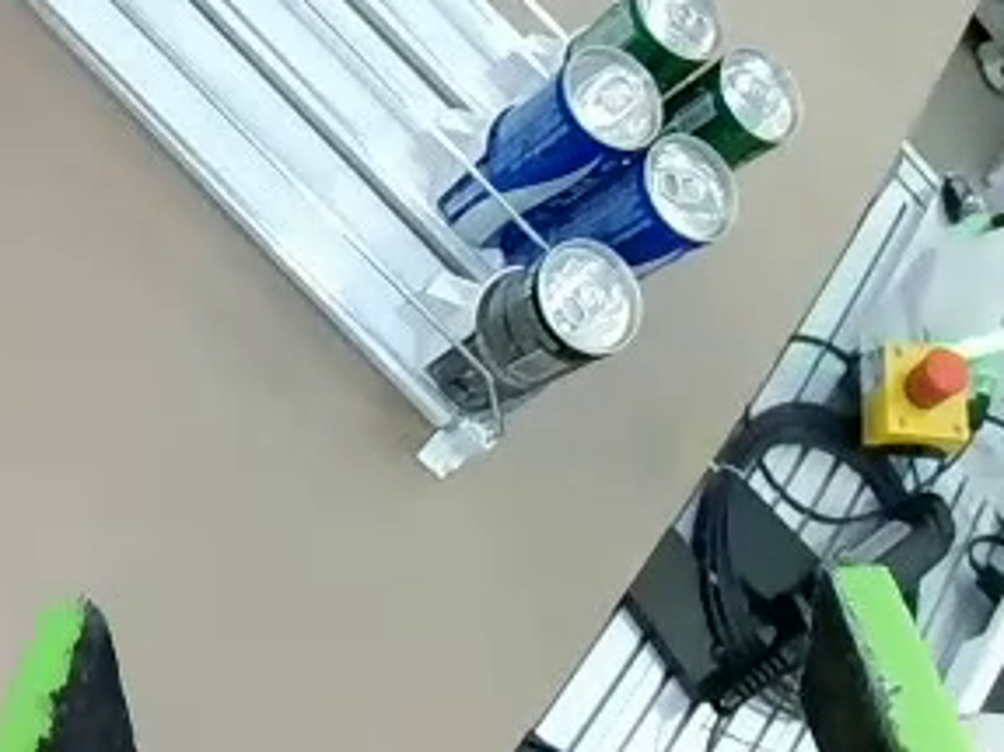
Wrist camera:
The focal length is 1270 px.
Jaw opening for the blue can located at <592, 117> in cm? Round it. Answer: Approximately 4 centimeters.
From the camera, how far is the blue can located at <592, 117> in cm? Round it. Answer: Approximately 55 centimeters.
